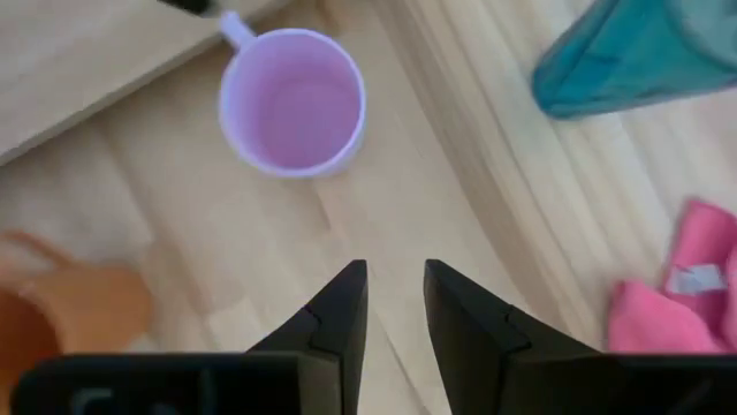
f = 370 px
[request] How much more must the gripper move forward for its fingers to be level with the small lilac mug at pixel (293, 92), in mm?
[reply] In the pointing direction, the distance still to close between the jaws and the small lilac mug at pixel (293, 92) is 223 mm.
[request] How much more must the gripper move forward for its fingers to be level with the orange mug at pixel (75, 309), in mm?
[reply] In the pointing direction, the distance still to close between the jaws and the orange mug at pixel (75, 309) is 93 mm.
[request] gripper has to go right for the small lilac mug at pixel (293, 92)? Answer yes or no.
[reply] No
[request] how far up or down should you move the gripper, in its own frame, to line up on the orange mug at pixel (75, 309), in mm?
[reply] The up/down move of the end effector in its own frame that lines it up with the orange mug at pixel (75, 309) is 80 mm down.
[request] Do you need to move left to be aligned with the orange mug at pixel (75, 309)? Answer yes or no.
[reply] Yes
